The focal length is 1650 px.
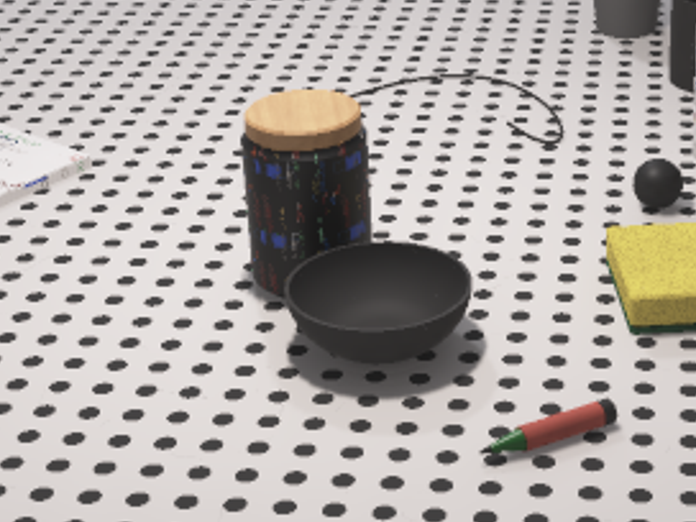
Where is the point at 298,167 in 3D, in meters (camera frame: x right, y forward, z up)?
(-0.034, 1.134, 0.064)

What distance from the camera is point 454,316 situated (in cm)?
107.8

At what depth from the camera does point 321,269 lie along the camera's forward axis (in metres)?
1.16

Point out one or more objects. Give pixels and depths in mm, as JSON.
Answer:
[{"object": "jar", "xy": [303, 180], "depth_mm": 1138}, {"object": "sponge", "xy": [669, 277], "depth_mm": 1129}, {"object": "bowl", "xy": [379, 300], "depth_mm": 1165}]

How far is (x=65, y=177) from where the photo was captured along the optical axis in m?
1.40

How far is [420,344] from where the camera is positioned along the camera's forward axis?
1.07m

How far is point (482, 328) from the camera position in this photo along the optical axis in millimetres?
1141

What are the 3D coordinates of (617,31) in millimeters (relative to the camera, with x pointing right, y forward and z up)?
(270, 1634, 229)

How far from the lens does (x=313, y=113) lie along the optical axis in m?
1.15

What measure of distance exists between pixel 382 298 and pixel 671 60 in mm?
494

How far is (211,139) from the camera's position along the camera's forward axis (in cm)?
145.9

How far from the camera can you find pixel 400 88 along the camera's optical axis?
154.6cm
